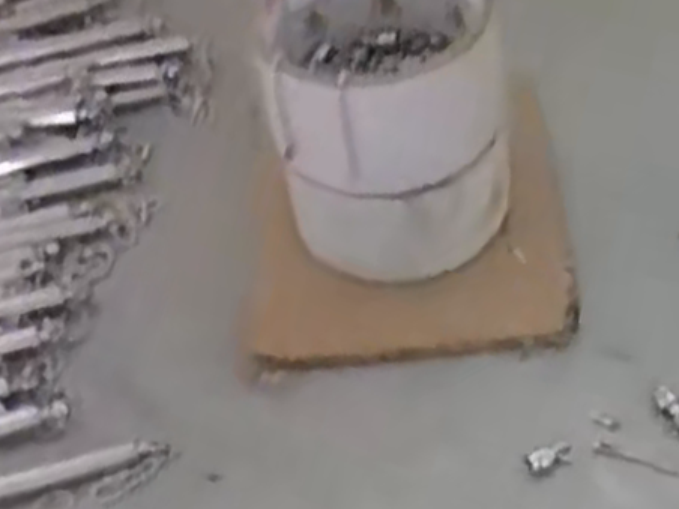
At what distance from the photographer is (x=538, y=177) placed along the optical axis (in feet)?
1.506

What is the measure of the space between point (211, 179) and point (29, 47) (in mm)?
119

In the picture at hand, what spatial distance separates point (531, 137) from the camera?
0.472m

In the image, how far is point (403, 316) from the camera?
0.417m

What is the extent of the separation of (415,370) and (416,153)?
7.7 centimetres

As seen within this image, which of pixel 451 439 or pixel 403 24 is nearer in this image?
pixel 451 439

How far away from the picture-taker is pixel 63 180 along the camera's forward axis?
1.600 ft

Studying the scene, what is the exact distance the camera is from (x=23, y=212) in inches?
18.78

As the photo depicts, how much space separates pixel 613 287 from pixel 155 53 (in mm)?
235

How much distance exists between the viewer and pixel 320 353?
413 mm

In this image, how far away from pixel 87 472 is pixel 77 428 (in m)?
0.019

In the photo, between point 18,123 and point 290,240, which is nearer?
point 290,240

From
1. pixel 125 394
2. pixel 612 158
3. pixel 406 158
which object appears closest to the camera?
pixel 406 158

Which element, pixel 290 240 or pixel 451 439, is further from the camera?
pixel 290 240

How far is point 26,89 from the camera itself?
1.686 feet

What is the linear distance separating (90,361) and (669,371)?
207 mm

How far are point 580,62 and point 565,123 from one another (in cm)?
3.8

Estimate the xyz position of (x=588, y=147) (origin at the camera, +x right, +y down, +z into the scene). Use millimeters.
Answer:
(101, -43, 465)

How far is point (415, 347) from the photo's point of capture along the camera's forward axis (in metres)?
0.408

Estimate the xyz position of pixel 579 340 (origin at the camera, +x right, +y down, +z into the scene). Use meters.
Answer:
(0.084, 0.030, 0.403)

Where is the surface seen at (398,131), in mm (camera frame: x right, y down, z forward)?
(19, -40, 371)

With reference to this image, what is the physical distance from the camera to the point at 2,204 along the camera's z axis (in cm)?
47.9

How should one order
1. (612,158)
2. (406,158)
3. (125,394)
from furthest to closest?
(612,158), (125,394), (406,158)
